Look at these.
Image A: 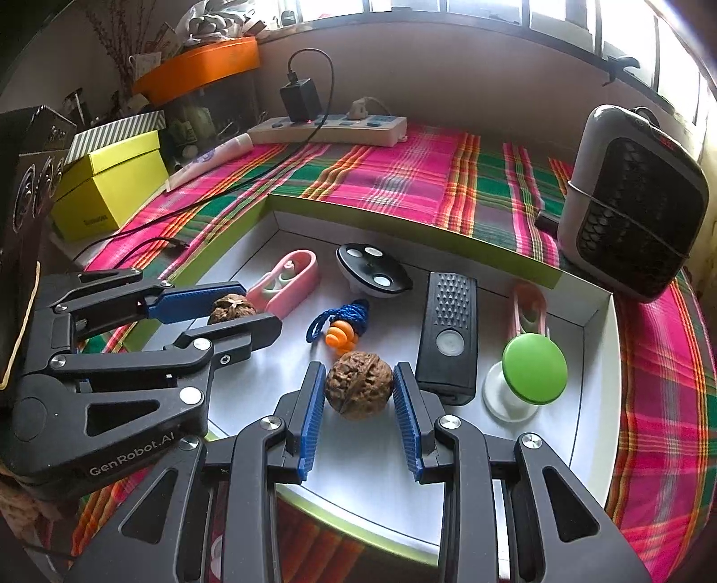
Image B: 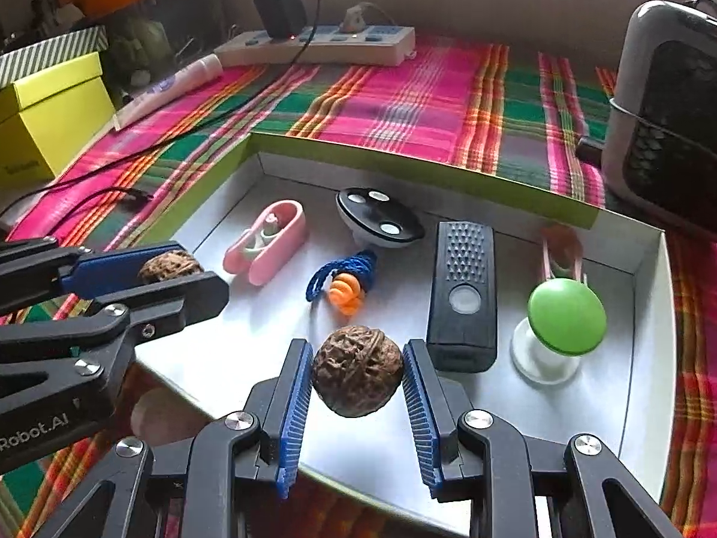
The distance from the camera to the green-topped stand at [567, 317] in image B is 117 mm.
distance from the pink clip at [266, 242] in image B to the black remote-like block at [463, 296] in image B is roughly 99 mm
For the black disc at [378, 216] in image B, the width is 40 mm.
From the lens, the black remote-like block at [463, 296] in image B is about 139 mm away.
